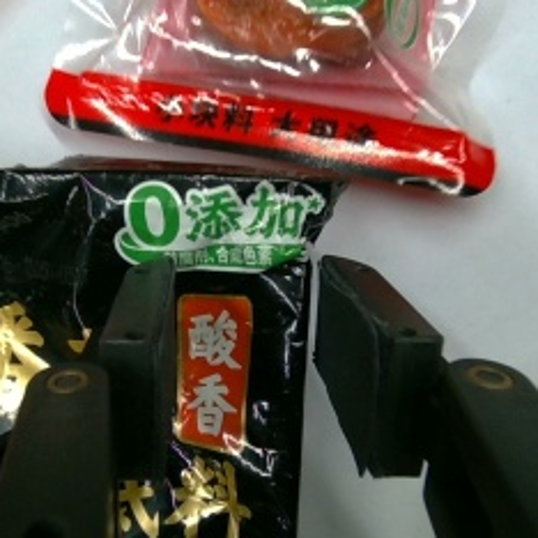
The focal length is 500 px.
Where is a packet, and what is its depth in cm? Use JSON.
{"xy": [283, 72], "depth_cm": 12.1}
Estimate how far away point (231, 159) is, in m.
0.13
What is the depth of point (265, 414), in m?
0.10
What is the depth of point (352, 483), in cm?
11.9
